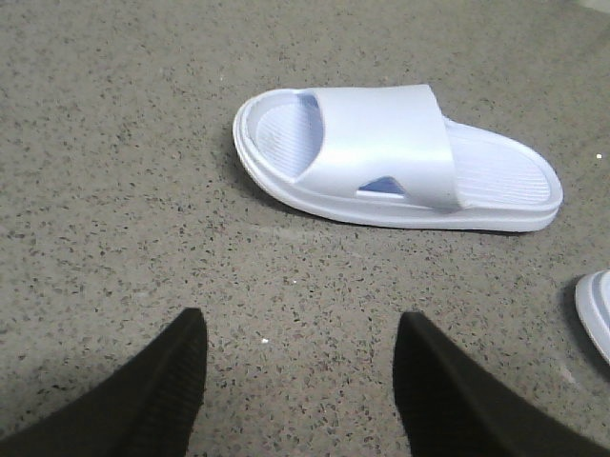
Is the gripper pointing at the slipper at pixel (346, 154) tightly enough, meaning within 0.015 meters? no
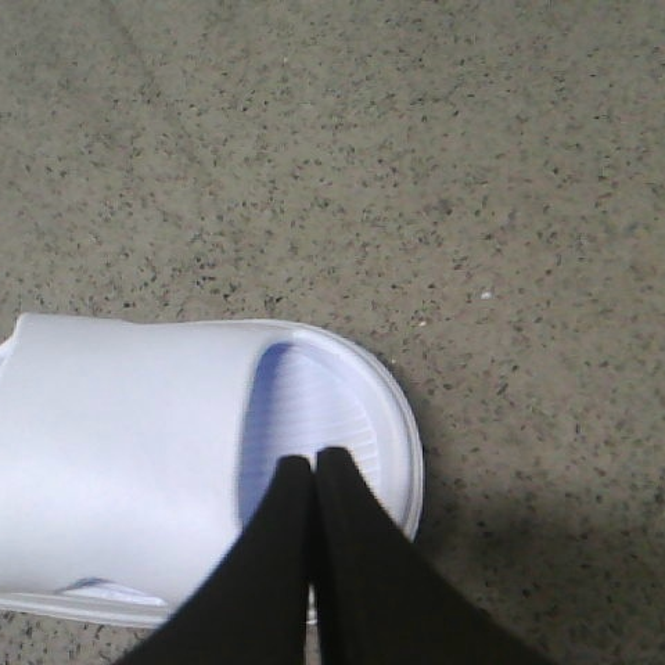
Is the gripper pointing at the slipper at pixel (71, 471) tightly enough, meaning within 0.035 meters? no
